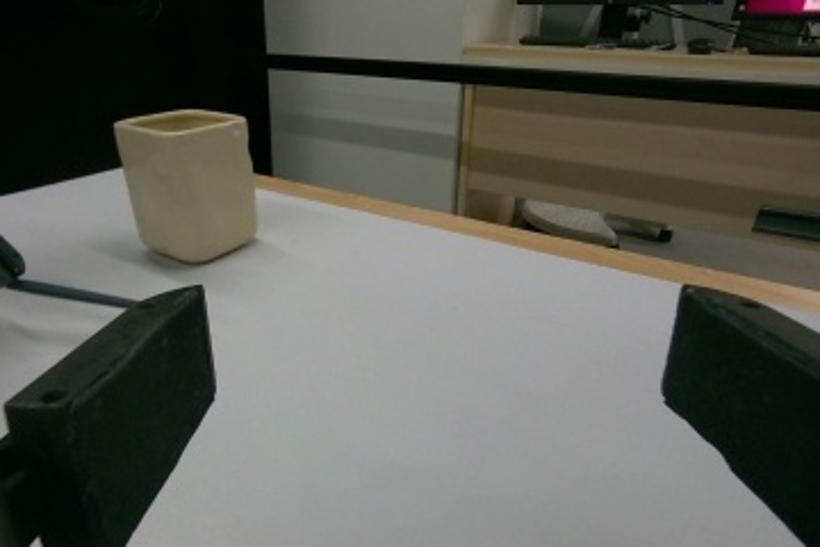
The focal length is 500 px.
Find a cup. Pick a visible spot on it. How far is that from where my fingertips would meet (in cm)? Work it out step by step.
Where the fingertips would meet: pixel (434, 302), depth: about 11.2 cm
Cup: pixel (183, 147), depth: about 35.3 cm
Ahead = object depth - fingertip depth = 35.3 - 11.2 = 24.1 cm
Right of the fingertips: about -16.1 cm
Down from the fingertips: about -9.7 cm
Total distance = sqrt(ahead^2 + right^2 + down^2) = sqrt(24.1^2 + (-16.1)^2 + (-9.7)^2) = 30.6 cm
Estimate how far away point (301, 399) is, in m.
0.26
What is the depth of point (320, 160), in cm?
177.3
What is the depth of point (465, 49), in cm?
137.9
